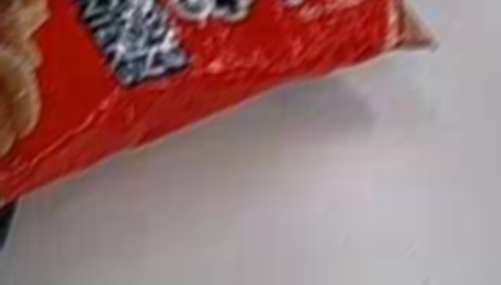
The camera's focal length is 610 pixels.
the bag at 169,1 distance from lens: 0.202 metres.
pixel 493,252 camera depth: 0.261 metres.
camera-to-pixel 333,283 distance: 0.222 metres.
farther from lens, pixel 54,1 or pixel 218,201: Pixel 218,201.
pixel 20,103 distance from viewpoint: 0.164 metres.
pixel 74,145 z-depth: 0.170 metres.
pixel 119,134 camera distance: 0.181 metres.
